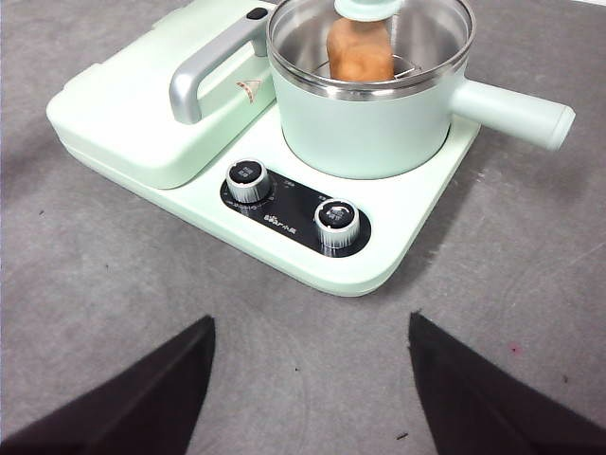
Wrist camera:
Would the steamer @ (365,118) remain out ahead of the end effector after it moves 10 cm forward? Yes
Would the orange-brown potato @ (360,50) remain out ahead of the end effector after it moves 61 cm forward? No
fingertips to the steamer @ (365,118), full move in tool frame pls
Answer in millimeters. 38 mm to the right / 34 mm up / 206 mm forward
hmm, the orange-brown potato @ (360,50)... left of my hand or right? Right
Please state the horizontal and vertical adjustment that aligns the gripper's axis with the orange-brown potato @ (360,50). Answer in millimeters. 37 mm to the right / 78 mm up
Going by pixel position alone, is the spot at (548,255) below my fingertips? No
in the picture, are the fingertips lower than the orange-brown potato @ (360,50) Yes
